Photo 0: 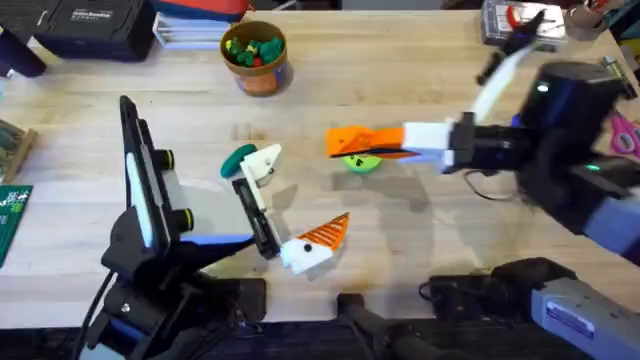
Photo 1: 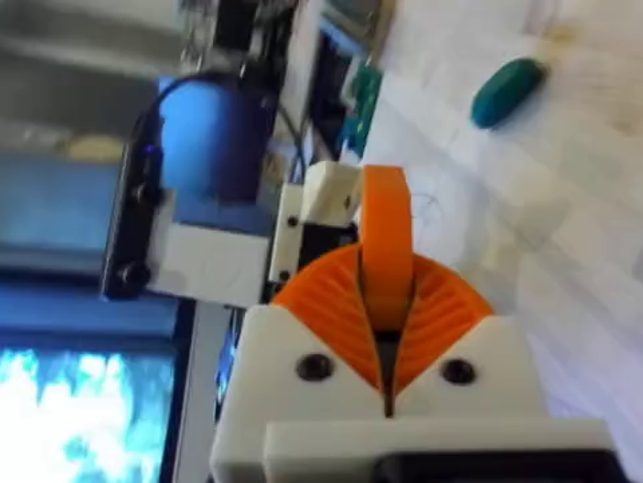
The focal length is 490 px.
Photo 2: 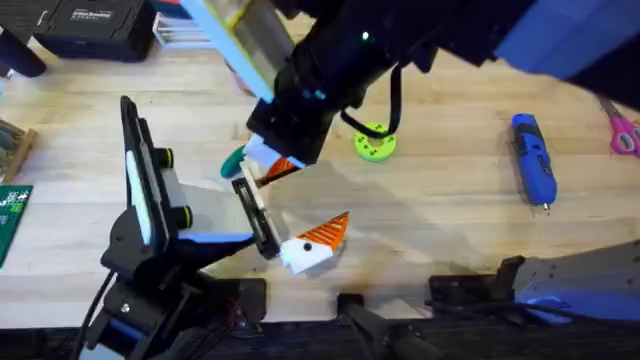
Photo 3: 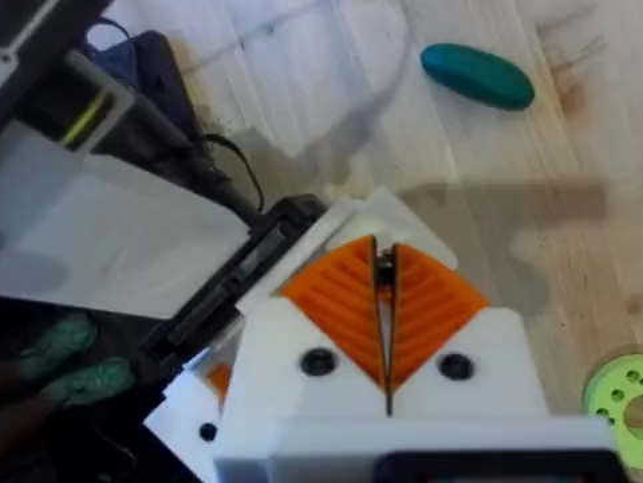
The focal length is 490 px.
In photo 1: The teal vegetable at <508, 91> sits 41.7cm from the camera.
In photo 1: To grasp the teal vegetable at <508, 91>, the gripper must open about 3.7cm.
